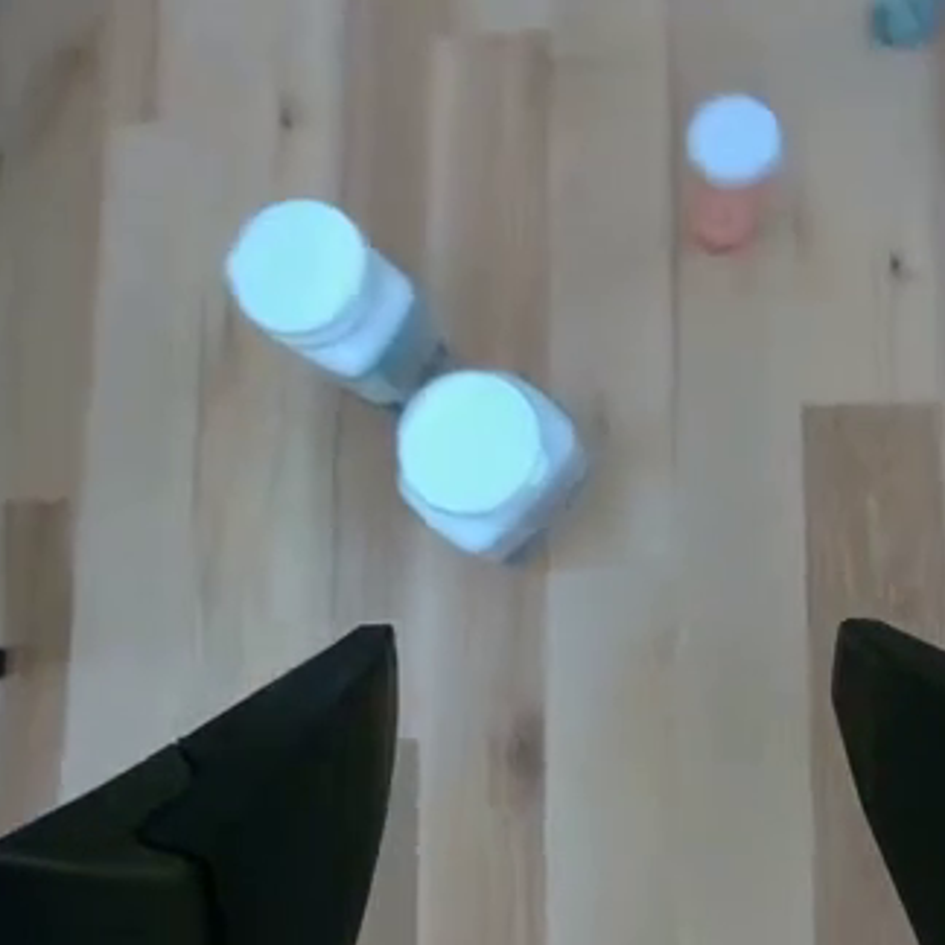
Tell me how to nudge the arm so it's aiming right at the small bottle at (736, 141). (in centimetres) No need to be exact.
Right: 5 centimeters, up: 6 centimeters

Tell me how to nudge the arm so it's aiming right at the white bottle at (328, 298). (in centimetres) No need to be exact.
Left: 7 centimeters, up: 2 centimeters

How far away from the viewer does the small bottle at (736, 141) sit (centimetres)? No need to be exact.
Approx. 28 centimeters

